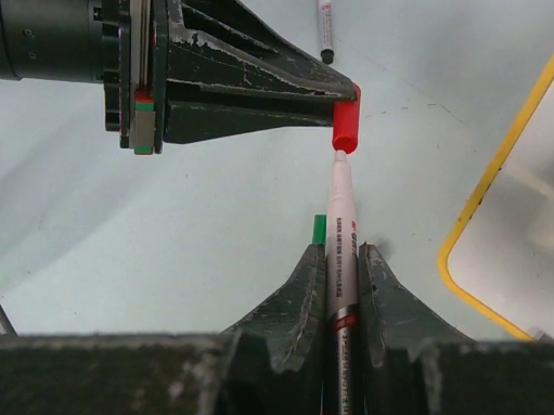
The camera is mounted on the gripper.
Guess how far the point at (332, 227) is from the lens. [centimetres] A rough figure will do. 15
Tell me the distance from the viewpoint to the point at (165, 140). [centimetres] A rough figure will do. 21
How far into the scene is the point at (283, 135), counting from the camera? [centimetres] A rough figure will do. 34
the depth at the point at (183, 169)? [centimetres] A rough figure will do. 34
From where this photo was taken, how far away is the point at (116, 169)? [centimetres] A rough figure will do. 36
